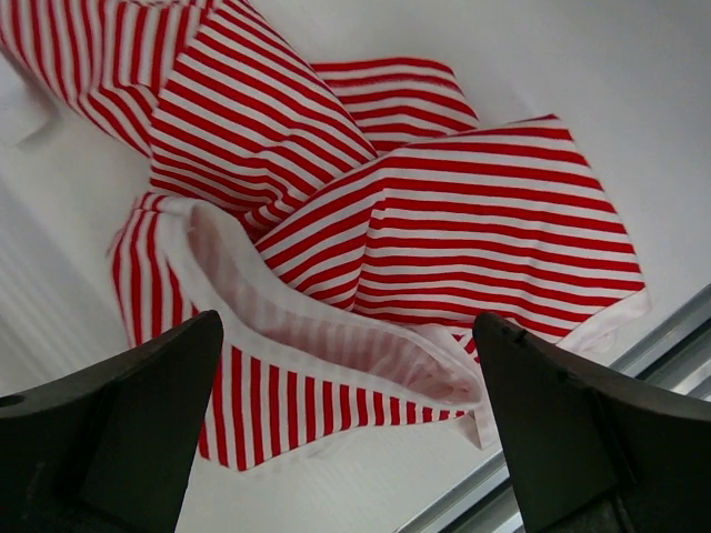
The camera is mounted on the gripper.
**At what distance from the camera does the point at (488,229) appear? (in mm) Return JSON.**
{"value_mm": 198}

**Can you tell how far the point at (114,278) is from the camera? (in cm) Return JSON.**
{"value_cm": 19.7}

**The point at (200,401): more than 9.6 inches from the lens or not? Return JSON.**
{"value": false}

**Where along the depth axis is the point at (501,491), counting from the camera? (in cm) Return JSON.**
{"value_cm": 26.8}

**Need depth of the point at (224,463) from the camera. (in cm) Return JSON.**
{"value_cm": 22.6}

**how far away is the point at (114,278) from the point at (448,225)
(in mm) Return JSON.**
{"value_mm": 154}

